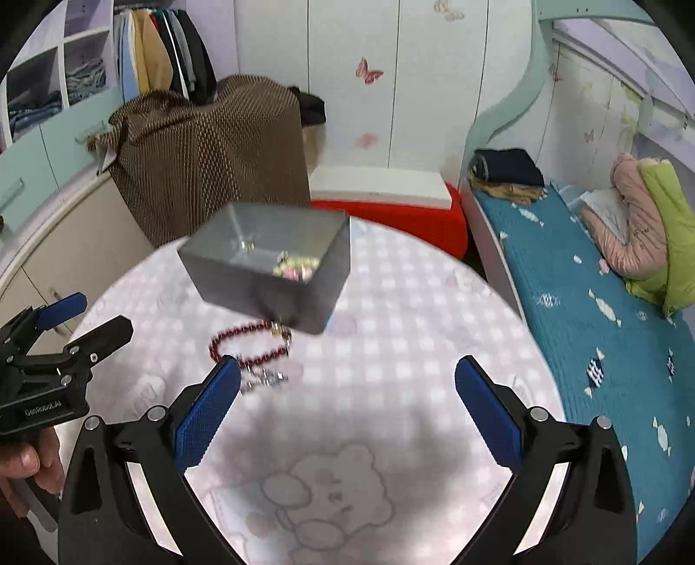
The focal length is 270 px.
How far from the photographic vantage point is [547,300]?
23.39 inches

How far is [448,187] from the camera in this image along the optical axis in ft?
3.977

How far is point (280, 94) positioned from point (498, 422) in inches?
39.18

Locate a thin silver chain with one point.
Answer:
(263, 378)

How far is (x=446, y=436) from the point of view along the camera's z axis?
163mm

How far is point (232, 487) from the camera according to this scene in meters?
0.136

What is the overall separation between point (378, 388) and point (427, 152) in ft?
4.135

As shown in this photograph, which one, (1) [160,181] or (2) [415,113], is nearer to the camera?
(1) [160,181]

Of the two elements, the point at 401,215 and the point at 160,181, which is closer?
the point at 160,181

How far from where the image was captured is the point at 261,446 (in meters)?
0.161

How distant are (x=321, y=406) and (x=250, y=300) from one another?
0.106 meters

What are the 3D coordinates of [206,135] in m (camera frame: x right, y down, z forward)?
(-0.326, -0.343, 0.494)

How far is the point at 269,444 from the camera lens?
16.3cm

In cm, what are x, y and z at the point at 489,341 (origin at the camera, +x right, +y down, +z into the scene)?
(13.0, 5.4, 21.7)

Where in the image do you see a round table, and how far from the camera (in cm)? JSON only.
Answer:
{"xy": [391, 370], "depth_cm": 20.5}

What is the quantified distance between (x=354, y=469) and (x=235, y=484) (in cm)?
8.6

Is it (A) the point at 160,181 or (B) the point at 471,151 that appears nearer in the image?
(A) the point at 160,181

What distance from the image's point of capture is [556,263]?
0.698 metres

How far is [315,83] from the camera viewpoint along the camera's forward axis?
0.978 m
